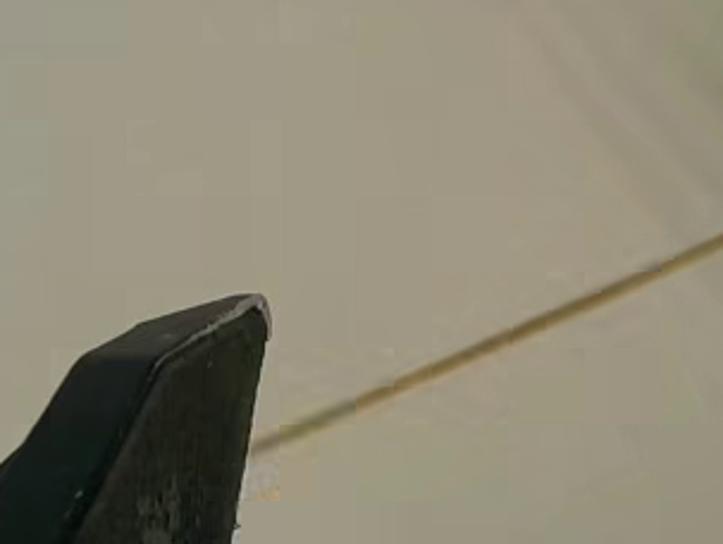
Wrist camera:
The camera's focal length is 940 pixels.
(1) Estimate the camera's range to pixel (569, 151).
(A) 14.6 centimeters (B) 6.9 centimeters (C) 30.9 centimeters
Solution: C
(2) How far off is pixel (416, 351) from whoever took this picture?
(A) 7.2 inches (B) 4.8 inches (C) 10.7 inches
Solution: C
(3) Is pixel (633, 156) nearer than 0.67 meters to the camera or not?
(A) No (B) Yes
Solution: B
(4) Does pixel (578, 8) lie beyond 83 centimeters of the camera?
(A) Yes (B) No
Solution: B
